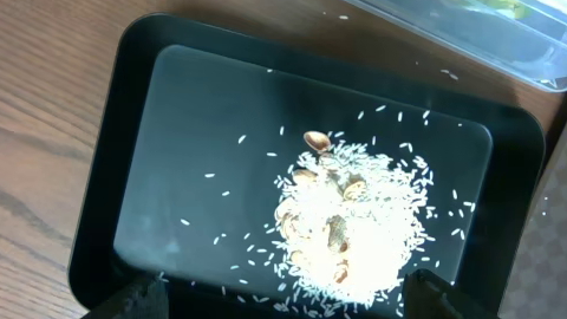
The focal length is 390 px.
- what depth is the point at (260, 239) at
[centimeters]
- 27.3 cm
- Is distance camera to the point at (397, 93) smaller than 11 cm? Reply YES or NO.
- NO
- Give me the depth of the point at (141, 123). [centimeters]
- 26.2 cm
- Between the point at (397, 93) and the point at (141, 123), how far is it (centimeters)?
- 17.7 cm
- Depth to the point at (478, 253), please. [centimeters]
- 27.6 cm
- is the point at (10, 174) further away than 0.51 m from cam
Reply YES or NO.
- NO
